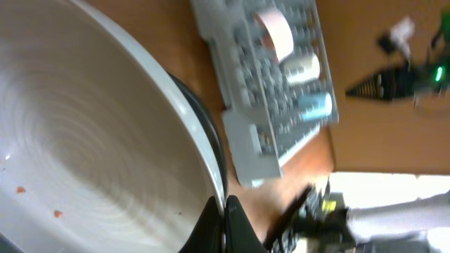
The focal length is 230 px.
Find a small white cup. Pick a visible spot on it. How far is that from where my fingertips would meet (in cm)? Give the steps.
Where the fingertips would meet: at (223, 207), depth: about 9.5 cm
Small white cup: at (302, 68), depth: about 63.2 cm
Ahead = object depth - fingertip depth = 63.2 - 9.5 = 53.7 cm
Right of the fingertips: about 21.4 cm
Down from the fingertips: about -19.6 cm
Total distance = sqrt(ahead^2 + right^2 + down^2) = sqrt(53.7^2 + 21.4^2 + (-19.6)^2) = 61.0 cm
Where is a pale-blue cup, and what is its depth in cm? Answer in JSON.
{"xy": [315, 105], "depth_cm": 68.9}
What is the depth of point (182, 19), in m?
0.416
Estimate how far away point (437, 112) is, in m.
0.808
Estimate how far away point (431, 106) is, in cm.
81.5
